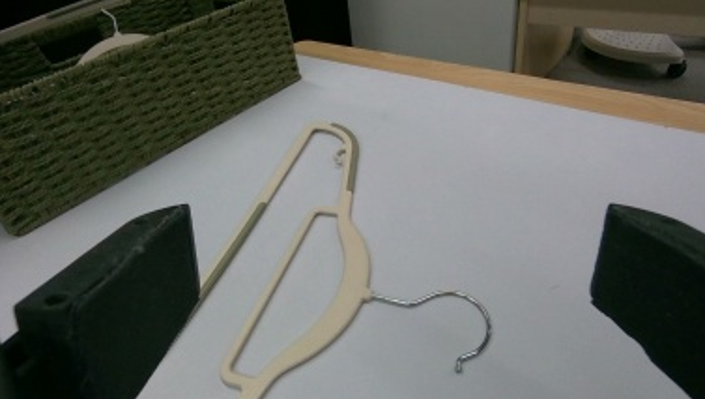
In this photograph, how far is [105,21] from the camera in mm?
586

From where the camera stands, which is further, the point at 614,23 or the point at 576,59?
the point at 576,59

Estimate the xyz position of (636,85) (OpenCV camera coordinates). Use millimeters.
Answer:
(1101, -442, 1542)

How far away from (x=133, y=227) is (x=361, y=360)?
0.188 metres

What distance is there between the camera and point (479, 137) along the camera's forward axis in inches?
15.34

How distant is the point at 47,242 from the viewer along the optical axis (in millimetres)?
371

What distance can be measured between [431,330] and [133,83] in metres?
0.370

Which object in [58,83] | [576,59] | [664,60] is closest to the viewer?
[58,83]

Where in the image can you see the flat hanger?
(343, 248)

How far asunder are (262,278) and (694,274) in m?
0.264

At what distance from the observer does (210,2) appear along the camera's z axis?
60.9 centimetres

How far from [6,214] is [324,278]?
310 millimetres

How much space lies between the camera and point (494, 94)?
44.8 centimetres

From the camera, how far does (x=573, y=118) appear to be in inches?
15.22

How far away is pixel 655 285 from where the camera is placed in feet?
0.246

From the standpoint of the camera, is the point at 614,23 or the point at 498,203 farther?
the point at 614,23

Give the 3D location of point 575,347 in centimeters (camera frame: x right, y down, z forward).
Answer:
(12.2, 8.1, 22.2)

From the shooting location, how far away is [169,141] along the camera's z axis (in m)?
0.453
